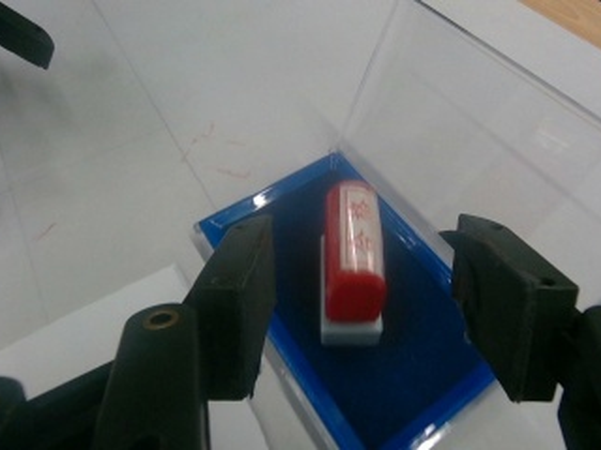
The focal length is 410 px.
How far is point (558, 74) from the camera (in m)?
0.29
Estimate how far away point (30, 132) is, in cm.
25.2
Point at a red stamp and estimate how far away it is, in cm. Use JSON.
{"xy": [355, 257], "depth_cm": 14.0}
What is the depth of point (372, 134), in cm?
24.7
